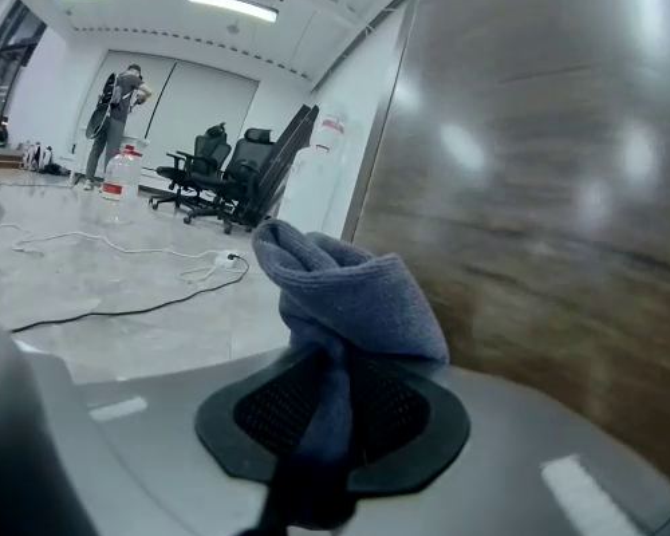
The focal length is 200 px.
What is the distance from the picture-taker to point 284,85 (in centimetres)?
251.9

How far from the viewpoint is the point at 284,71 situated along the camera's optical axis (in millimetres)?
2420

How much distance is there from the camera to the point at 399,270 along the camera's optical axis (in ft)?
0.27

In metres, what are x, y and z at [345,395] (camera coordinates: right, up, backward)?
(0.005, -0.072, -0.104)

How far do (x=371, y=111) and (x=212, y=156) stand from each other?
1899mm

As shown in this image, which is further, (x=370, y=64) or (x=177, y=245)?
(x=370, y=64)

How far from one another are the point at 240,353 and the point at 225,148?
2.64 m

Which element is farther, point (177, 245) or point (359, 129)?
point (359, 129)

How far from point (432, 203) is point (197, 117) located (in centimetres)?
392.7

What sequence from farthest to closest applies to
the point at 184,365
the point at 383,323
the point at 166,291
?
the point at 166,291 → the point at 184,365 → the point at 383,323

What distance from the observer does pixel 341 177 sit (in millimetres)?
1396

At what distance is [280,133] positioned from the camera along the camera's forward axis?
2.80 metres

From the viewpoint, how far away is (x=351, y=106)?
56.53 inches

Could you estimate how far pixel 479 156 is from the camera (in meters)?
0.07

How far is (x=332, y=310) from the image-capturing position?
3.53 inches

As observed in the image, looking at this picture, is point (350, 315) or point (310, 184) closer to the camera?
point (350, 315)

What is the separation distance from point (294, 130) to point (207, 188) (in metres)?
1.23

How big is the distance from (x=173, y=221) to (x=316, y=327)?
1.84 m

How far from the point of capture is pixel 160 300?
50.2cm

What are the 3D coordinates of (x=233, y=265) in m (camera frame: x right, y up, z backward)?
(-0.512, 0.004, -0.956)

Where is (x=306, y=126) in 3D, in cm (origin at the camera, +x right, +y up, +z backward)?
(-34.5, 162.6, -197.7)

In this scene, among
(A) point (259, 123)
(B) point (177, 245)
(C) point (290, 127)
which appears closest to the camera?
(B) point (177, 245)

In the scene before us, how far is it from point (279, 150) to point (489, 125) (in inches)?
94.82
